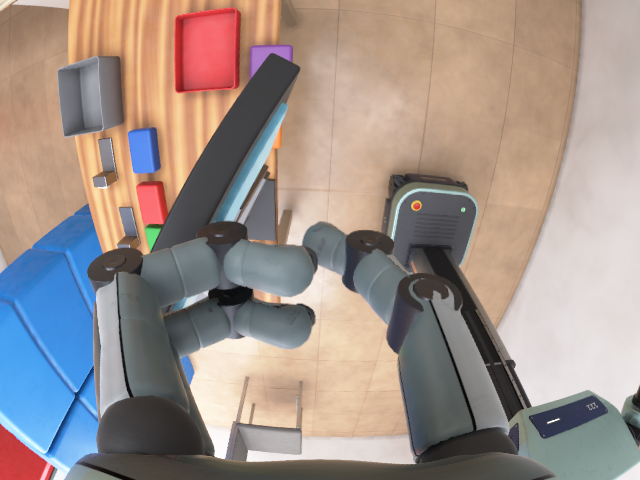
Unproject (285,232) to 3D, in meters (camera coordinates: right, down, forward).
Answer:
(-0.155, -0.034, 1.354)

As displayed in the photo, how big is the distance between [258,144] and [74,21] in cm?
87.5

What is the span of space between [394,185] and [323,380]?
173.2 centimetres

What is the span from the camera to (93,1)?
43.7cm

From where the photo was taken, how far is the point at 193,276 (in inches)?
3.09

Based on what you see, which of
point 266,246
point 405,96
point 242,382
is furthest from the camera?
point 242,382

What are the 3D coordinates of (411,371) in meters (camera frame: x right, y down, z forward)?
(0.021, 0.031, 0.064)

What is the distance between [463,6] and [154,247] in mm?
1625

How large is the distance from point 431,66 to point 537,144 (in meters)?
0.768

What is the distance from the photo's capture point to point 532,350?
1.555 meters

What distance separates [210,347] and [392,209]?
5.713 ft

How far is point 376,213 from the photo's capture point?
1580 millimetres

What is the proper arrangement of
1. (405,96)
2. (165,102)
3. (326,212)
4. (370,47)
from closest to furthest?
(165,102) < (370,47) < (405,96) < (326,212)

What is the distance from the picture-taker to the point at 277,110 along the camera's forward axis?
143 millimetres

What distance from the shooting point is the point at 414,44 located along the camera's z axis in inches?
45.11

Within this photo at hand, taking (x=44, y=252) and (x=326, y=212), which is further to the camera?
(x=326, y=212)

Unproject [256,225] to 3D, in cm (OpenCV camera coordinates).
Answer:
(-15.7, -3.6, 73.5)

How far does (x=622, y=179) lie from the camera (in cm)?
90.8

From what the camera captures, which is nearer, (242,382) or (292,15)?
(292,15)

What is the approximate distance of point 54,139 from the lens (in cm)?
133.4

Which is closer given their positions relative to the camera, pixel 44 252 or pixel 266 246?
pixel 266 246

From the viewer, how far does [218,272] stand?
0.084 m

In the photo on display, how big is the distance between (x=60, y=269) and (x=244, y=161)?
4.160 feet
